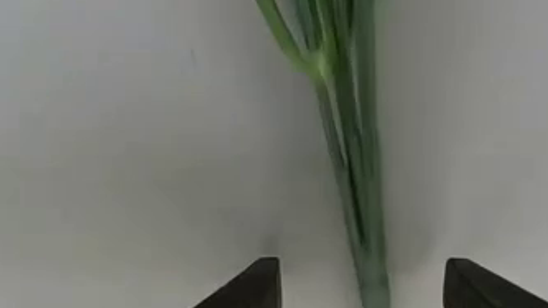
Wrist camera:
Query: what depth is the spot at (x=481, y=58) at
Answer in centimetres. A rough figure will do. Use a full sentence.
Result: The distance between the lens and the spot at (x=481, y=58) is 9cm.
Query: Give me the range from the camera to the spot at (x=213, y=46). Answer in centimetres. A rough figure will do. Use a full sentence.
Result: The camera sees the spot at (x=213, y=46) at a depth of 9cm.
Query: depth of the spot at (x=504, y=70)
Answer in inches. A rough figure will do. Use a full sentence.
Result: The spot at (x=504, y=70) lies at roughly 4in from the camera.
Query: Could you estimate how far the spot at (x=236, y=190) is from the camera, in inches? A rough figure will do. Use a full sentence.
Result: The distance from the camera to the spot at (x=236, y=190) is 4in.
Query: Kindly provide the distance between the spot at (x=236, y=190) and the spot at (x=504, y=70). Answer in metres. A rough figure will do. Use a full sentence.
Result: The real-world distance between the spot at (x=236, y=190) and the spot at (x=504, y=70) is approximately 0.05m.
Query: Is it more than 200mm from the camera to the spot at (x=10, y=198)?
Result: no
